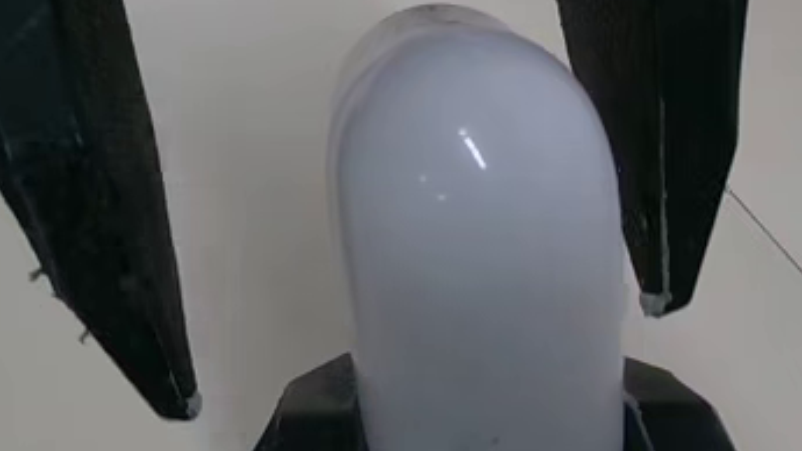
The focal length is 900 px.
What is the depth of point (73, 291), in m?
0.08
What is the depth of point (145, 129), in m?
0.09
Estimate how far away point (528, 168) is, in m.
0.07
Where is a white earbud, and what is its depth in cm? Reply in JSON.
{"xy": [470, 161], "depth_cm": 6.5}
